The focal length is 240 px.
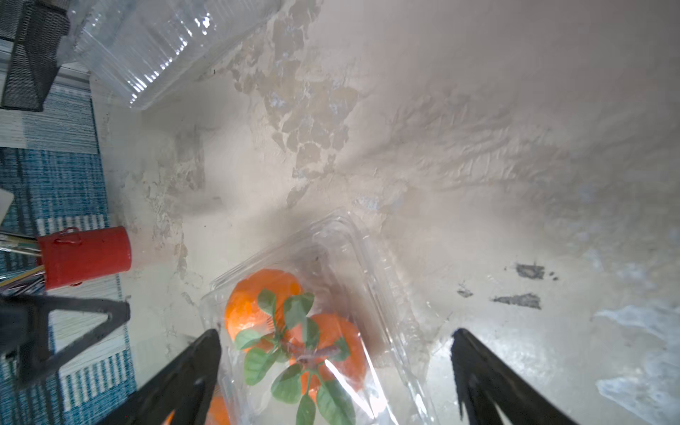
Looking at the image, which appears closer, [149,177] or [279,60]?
[279,60]

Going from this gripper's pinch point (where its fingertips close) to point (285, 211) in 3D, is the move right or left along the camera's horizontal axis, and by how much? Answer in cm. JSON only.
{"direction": "left", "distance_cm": 5.2}

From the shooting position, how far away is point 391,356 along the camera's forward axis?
0.628 feet

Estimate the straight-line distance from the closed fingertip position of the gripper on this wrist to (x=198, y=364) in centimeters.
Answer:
5.0

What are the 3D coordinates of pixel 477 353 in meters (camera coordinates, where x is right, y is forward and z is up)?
(0.047, 0.080, -0.045)

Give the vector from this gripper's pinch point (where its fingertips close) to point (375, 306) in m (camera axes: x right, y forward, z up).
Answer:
(0.032, 0.100, -0.023)

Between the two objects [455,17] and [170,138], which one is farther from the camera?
[170,138]

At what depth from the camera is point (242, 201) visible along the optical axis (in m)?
0.28

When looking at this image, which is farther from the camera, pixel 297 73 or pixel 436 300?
pixel 297 73

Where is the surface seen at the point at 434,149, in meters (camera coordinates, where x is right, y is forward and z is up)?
(0.066, 0.161, 0.038)

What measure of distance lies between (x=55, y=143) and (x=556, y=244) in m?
0.88

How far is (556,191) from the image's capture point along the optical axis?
0.425 ft

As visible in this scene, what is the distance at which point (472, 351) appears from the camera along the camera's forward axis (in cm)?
8.3

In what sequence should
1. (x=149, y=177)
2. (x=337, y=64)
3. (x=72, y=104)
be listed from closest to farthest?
(x=337, y=64) → (x=149, y=177) → (x=72, y=104)

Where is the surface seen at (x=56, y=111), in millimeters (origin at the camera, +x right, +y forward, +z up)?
(-644, 546, 212)

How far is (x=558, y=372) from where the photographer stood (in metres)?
0.14

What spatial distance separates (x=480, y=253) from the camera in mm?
152

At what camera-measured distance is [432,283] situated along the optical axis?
169mm

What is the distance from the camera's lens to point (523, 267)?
14.0cm

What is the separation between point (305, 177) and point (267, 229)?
0.08 m

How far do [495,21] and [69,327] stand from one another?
0.85m

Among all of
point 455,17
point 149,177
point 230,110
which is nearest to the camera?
point 455,17

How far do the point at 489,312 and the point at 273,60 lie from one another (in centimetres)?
26.5

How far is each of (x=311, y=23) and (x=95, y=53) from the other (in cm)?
17.2

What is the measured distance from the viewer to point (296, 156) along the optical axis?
0.23m

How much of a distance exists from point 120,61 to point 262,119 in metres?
0.11

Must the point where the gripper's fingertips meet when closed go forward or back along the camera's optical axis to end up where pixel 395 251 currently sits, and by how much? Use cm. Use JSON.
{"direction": "forward", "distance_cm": 8.6}
